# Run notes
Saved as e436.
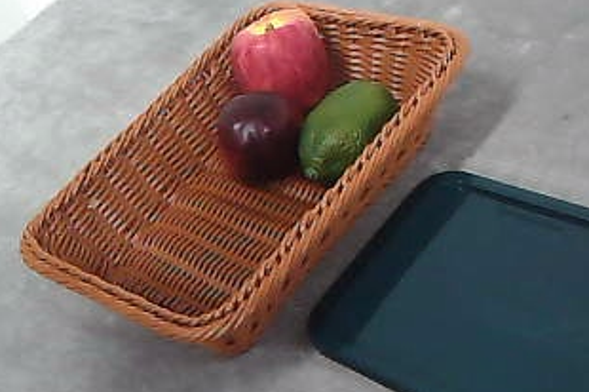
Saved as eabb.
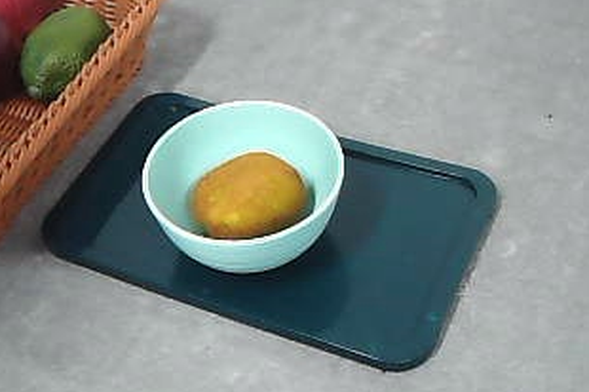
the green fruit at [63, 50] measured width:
45 mm
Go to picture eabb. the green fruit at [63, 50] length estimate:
74 mm
